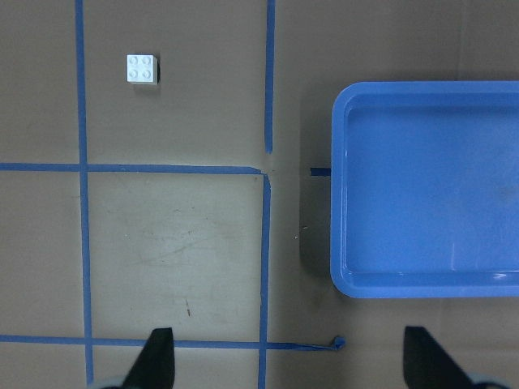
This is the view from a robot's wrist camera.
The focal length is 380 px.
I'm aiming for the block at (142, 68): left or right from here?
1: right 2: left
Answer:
2: left
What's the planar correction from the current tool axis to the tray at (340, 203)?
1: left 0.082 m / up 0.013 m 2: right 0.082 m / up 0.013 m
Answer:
2: right 0.082 m / up 0.013 m
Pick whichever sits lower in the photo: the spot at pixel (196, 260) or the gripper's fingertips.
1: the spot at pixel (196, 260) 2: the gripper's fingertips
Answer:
2: the gripper's fingertips
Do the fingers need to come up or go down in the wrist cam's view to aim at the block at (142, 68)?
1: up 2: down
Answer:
1: up
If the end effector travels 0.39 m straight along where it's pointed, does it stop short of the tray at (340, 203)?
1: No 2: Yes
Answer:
1: No
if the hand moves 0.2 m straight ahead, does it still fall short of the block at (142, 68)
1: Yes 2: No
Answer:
1: Yes
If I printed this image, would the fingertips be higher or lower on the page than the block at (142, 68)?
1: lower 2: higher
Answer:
1: lower
